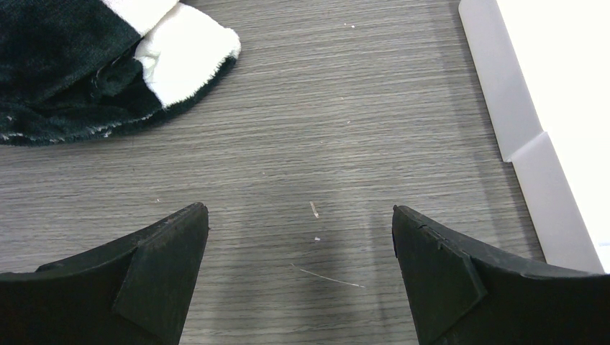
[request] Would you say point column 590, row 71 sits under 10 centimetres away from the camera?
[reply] No.
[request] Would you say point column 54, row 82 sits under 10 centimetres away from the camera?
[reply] No.
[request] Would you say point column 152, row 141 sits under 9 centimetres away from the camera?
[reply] No.
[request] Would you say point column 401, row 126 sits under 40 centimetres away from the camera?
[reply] Yes.
